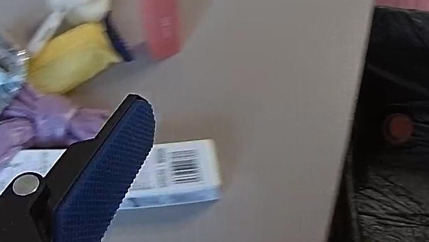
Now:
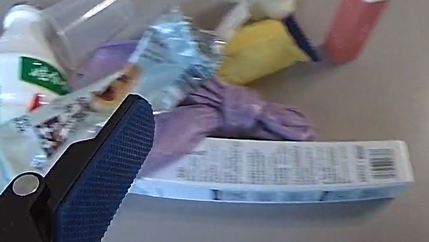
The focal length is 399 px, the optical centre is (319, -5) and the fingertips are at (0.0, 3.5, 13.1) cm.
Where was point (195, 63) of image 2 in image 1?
[2, 78]
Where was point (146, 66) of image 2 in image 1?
out of view
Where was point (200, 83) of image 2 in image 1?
[15, 97]
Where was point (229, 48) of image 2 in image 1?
[38, 59]
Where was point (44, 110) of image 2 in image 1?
out of view
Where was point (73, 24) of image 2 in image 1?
out of view
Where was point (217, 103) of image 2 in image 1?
[31, 115]
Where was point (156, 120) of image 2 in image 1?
out of view
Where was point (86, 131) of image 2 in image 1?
out of view
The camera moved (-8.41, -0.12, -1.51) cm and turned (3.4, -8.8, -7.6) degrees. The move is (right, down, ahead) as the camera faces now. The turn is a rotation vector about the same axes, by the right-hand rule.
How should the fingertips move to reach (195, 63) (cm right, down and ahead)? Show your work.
Match in image 1: (2, 78)
Lens distortion: too large to triangulate
Depth by eye ≈ 19.3 cm
Right of the camera ≈ -6.2 cm
Down from the camera ≈ 3.4 cm
From the fingertips = (right, down, depth) - fingertips = (-6.2, 3.4, 19.3) - (0.0, 3.5, 13.1) = (-6.2, -0.1, 6.2) cm
Between the fingers? no
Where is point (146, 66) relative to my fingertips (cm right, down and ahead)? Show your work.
Match in image 1: out of view, so can't triangulate
Depth by eye ≈ 18.5 cm
Right of the camera ≈ -8.7 cm
Down from the camera ≈ 3.5 cm
From the fingertips = (right, down, depth) - fingertips = (-8.7, 3.5, 18.5) - (0.0, 3.5, 13.1) = (-8.7, 0.0, 5.4) cm
Between the fingers? no
